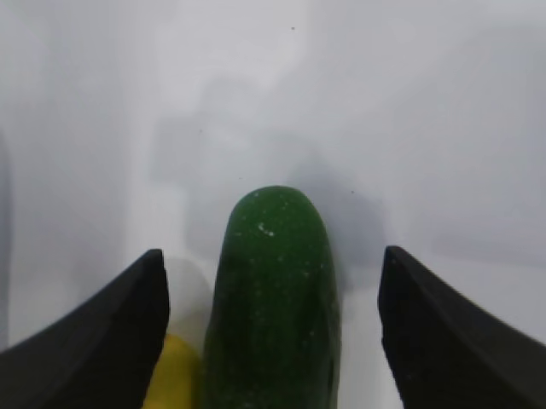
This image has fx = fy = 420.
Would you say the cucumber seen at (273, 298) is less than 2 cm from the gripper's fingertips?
Yes.

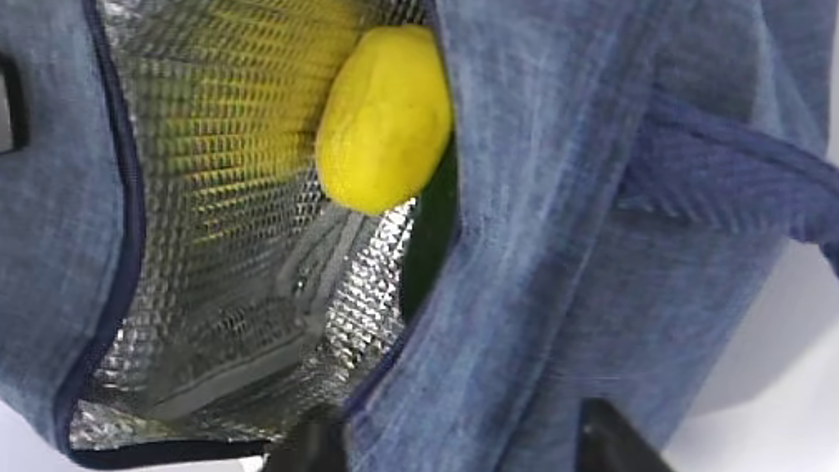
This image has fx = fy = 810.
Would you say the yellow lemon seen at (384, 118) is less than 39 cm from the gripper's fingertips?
Yes.

